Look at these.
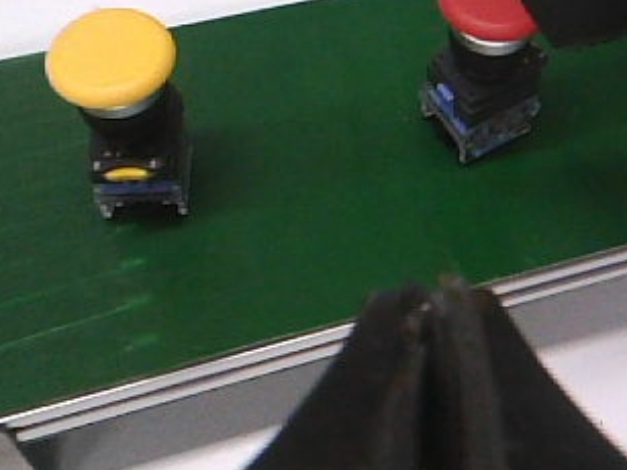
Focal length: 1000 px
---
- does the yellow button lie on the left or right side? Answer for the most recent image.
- Left
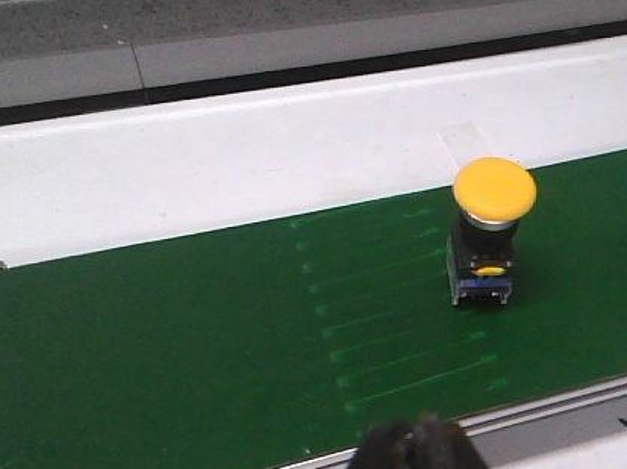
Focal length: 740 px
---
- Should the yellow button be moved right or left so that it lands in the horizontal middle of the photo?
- Left
